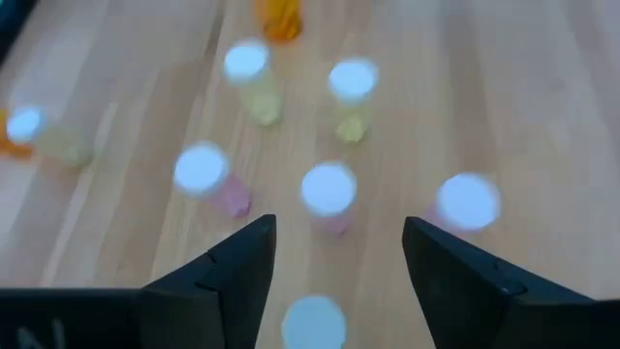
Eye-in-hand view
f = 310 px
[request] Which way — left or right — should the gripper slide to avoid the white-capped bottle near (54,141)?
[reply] right
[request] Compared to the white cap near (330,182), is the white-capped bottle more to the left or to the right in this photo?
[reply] left
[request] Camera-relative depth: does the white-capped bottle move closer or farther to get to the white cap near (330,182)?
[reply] closer
